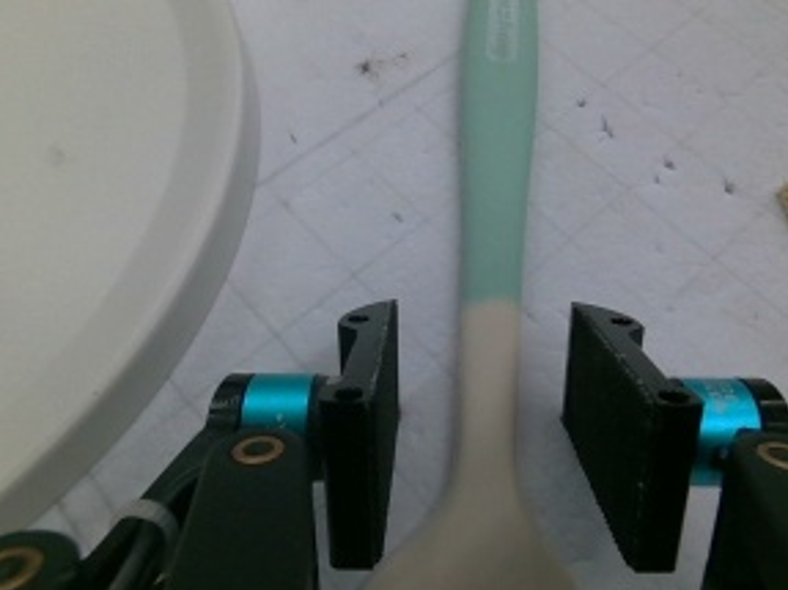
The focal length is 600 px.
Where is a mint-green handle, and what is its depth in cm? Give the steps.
Position in the image: (498, 75)
Opposite edges: (462, 152), (531, 152)
Span in pixels = 531 - 462 = 69 px
Actual span ≈ 1.5 cm
Depth = focal length * actual span / span in pixels = 600 * 1.5 / 69 = 13.0 cm
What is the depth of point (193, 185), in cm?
11.6
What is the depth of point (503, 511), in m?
0.090
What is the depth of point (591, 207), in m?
0.130
